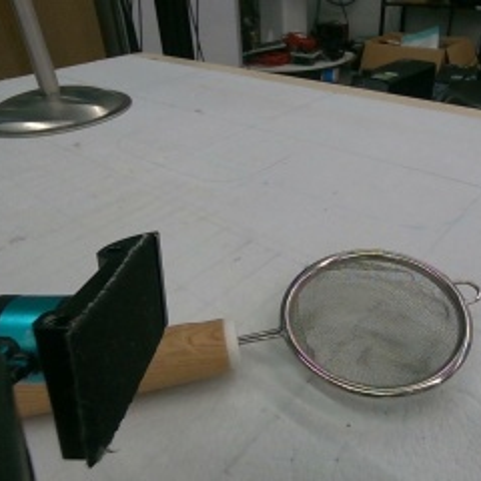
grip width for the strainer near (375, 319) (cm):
6.9
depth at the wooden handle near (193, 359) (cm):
14.6
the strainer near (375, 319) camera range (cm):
18.1
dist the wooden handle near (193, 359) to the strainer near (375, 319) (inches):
3.0
